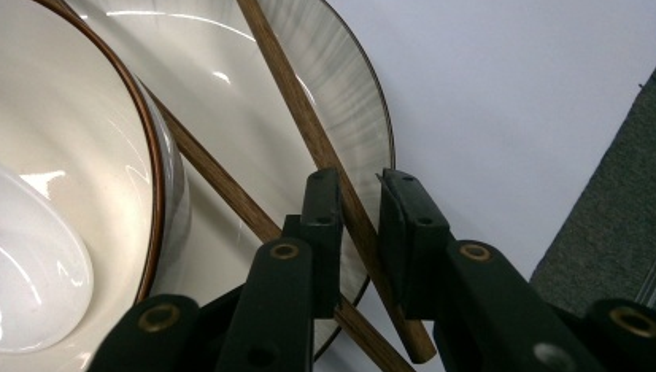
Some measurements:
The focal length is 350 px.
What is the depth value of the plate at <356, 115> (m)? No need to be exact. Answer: Close to 0.13 m.
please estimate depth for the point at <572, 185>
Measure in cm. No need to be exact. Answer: The depth is 16 cm.
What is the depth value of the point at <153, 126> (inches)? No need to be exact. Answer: 3 in, roughly.
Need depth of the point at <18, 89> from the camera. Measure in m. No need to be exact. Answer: About 0.10 m from the camera.
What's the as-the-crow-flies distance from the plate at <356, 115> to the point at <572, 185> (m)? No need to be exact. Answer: Straight line: 0.11 m.
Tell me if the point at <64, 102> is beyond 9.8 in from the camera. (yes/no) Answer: No
